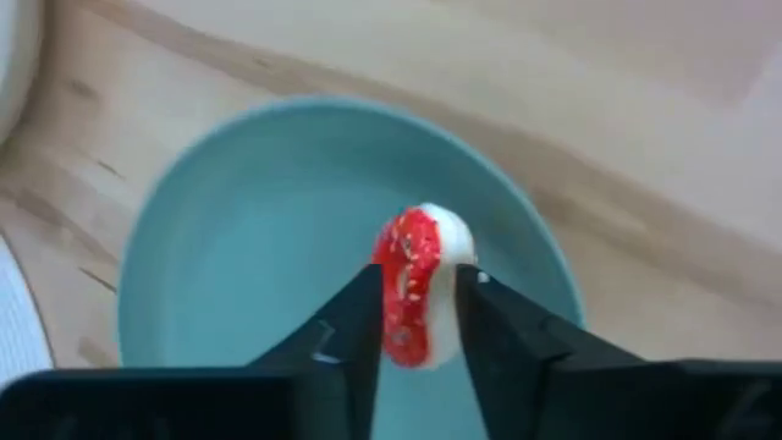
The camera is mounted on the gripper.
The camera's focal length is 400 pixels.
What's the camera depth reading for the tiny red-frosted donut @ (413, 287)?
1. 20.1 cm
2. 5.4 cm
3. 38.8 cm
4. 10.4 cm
4
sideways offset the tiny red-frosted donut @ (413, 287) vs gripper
Left: 0.4 cm.
